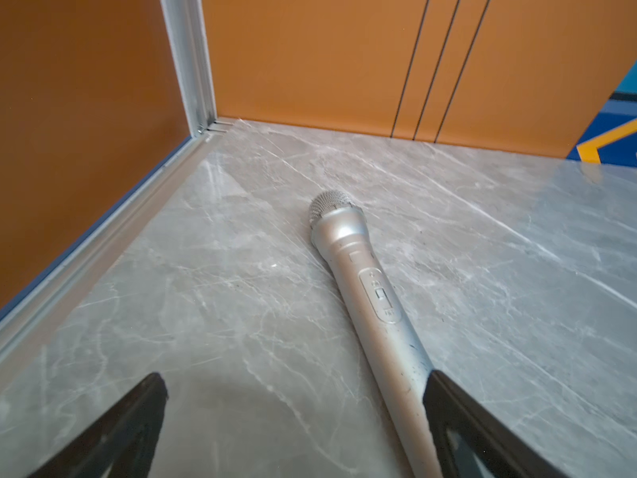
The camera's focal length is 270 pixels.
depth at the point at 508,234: 29.0 cm
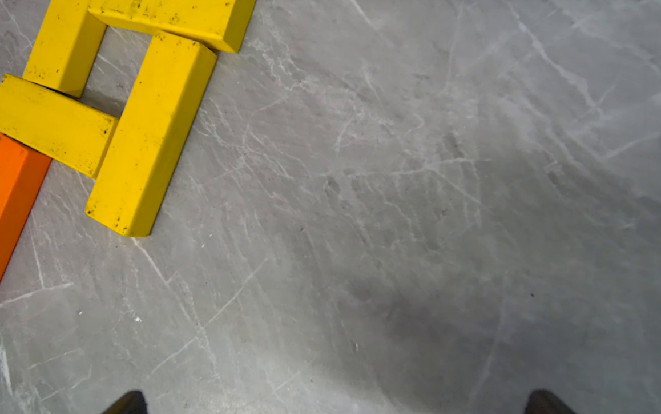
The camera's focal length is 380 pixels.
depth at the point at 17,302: 21.3 cm
